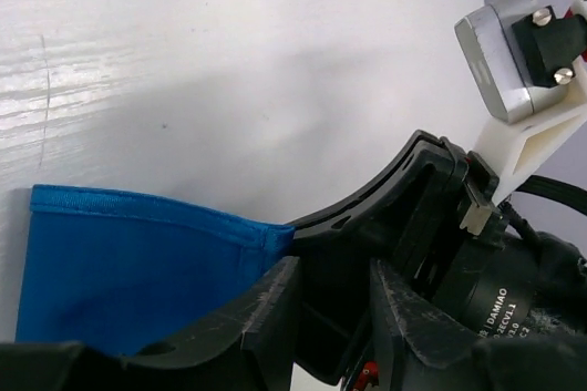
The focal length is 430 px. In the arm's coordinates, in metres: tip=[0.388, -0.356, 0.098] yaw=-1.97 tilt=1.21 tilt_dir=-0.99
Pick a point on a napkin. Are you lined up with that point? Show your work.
Napkin: pixel (138, 266)
Spot straight below the gripper: (295, 261)
Error right in the picture ≈ -0.036 m
Error up in the picture ≈ -0.001 m
Picture right, in the arm's axes = (cos(yaw), sin(yaw)) = (cos(-1.97), sin(-1.97)) = (-0.389, -0.921)
Picture up, in the arm's axes = (-sin(yaw), cos(yaw)) = (0.921, -0.389)
Move = error right × picture right + error up × picture up = -0.036 × (-0.389, -0.921) + (-0.001) × (0.921, -0.389) = (0.013, 0.034) m
Target = tip + move = (0.388, -0.356) + (0.013, 0.034) = (0.401, -0.322) m
Length of the move = √(0.013² + 0.034²) = 0.036 m
Lined up (within 0.02 m)? 0.036 ≥ 0.02, so no
